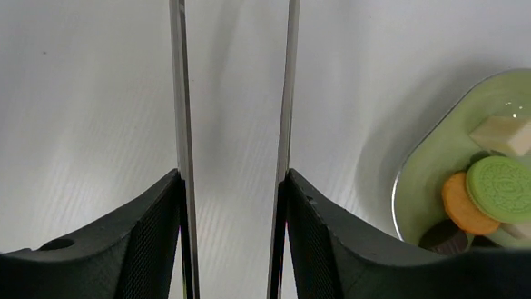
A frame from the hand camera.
Q1. Which way does the dish at <422, 169> travel if it's shoved inward, toward the photo's middle, right or left?
A1. left

Q2. Which side of the orange chunk at <463, 204> is its far side from the gripper, left or right, as the camera sees it?
A2. right

